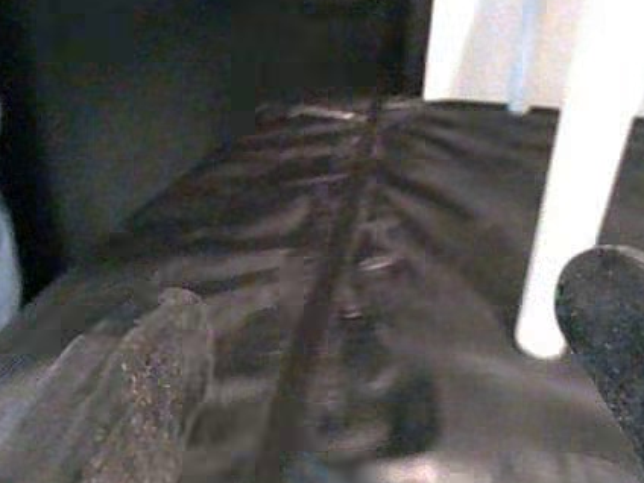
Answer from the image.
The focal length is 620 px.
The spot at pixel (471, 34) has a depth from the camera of 0.796 meters.
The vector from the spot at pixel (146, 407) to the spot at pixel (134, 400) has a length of 0.003 meters.
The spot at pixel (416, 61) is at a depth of 0.838 meters.
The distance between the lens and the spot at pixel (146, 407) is 0.077 meters.
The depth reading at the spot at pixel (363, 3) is 0.817 meters.
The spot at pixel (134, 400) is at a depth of 0.074 meters.
